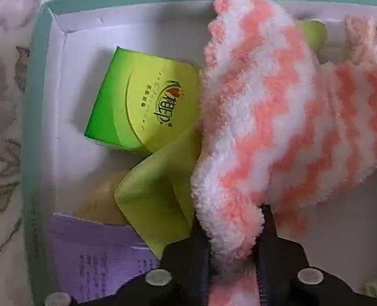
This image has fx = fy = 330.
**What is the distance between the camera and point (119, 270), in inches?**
4.7 in

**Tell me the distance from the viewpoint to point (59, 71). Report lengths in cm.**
16.9 cm

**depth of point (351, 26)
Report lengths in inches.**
5.7 in

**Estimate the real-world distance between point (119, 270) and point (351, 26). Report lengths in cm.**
16.1 cm

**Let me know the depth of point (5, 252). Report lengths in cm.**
14.9 cm

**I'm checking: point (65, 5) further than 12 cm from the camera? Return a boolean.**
True

